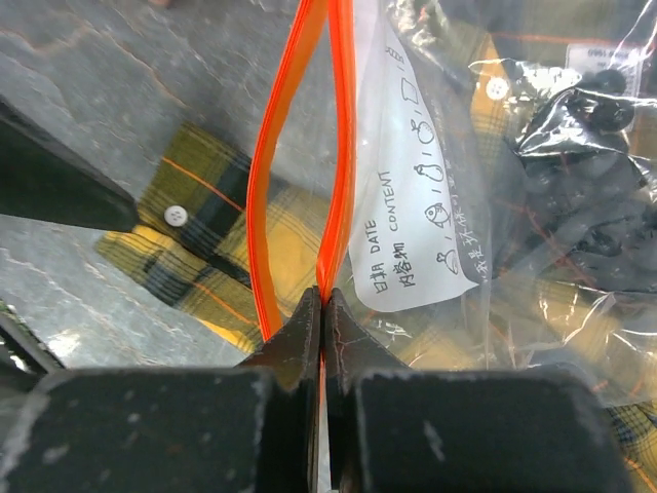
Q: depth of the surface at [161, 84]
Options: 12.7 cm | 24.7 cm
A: 24.7 cm
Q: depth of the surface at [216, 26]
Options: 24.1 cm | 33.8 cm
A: 24.1 cm
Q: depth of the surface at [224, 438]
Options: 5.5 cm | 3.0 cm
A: 3.0 cm
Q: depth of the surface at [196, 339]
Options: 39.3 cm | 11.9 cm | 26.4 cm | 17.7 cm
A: 26.4 cm
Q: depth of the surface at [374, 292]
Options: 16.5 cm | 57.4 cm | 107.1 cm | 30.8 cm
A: 16.5 cm
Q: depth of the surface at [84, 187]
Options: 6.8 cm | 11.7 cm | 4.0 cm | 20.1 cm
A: 11.7 cm
